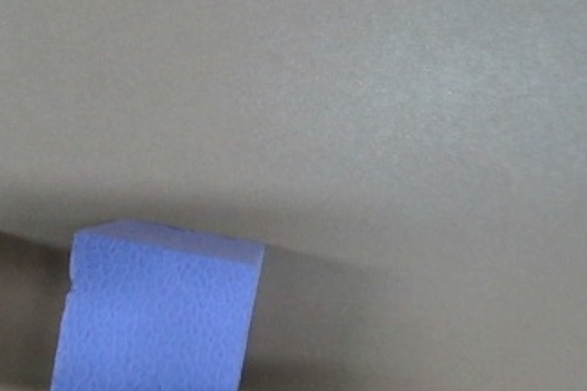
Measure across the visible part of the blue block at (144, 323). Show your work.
True span ≈ 5.9 cm
Edges: (66, 309), (245, 341)
Span in pixels = √((245 - 66)² + (341 - 309)²) = 182 px
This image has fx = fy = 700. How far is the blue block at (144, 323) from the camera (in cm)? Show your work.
Depth = focal length · true span / span in pixels = 700 · 5.9 / 182 = 22.7 cm
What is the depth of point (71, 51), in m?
0.269
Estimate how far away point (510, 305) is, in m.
0.281
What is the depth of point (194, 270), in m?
0.223
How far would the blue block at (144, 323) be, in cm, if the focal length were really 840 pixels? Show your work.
Depth = focal length · true span / span in pixels = 840 · 5.9 / 182 = 27.2 cm
